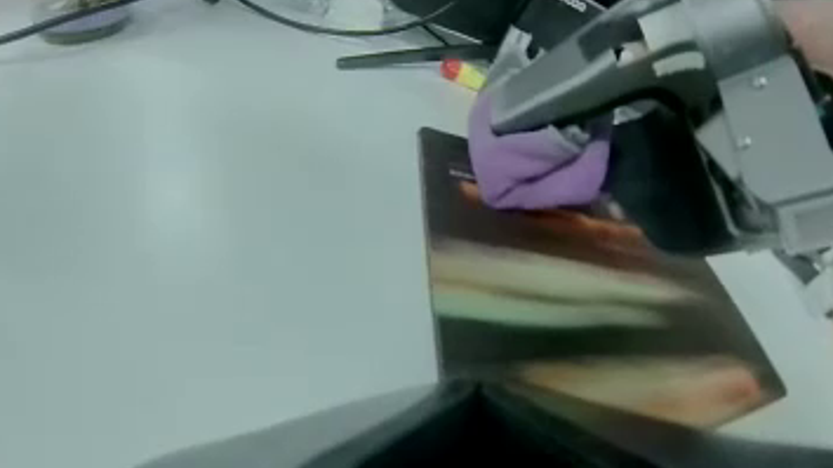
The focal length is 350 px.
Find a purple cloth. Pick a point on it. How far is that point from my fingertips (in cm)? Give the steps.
Where the fingertips would meet: pixel (490, 371), depth ≈ 11.0 cm
Purple cloth: pixel (540, 170), depth ≈ 17.7 cm
Ahead = object depth - fingertip depth = 17.7 - 11.0 = 6.7 cm
Right of the fingertips ≈ 3.0 cm
Down from the fingertips ≈ -7.3 cm
Total distance = sqrt(ahead^2 + right^2 + down^2) = sqrt(6.7^2 + 3.0^2 + (-7.3)^2) = 10.4 cm
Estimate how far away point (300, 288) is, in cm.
11.9
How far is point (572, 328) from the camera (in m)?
0.151
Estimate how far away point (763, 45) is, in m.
0.088
